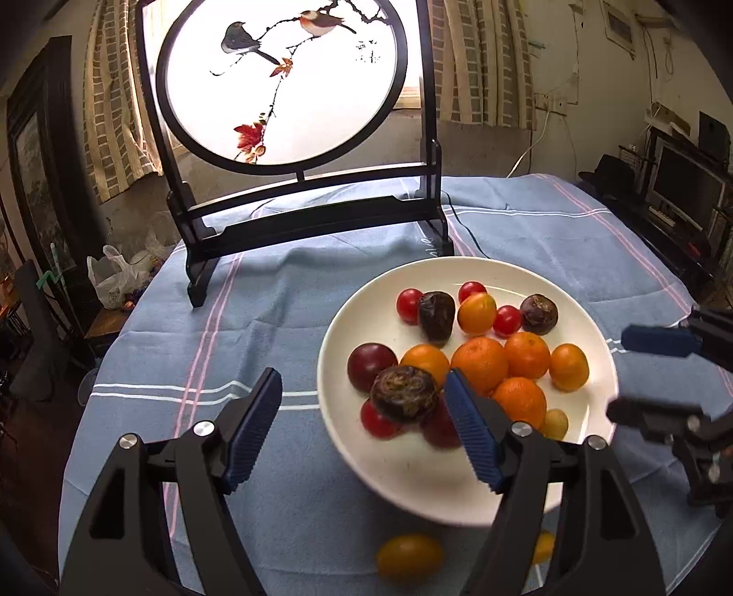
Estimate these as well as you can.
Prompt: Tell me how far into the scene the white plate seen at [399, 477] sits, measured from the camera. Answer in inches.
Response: 6.1 inches.

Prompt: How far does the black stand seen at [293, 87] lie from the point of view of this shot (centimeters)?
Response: 24.6 centimeters.

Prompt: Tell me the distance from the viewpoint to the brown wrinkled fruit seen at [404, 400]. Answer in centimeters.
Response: 15.4 centimeters.

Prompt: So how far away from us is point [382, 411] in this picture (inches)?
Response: 6.2 inches.

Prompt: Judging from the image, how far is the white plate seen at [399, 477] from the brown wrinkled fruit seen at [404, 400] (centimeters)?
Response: 5.5 centimeters.

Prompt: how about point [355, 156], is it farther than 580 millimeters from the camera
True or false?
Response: True.

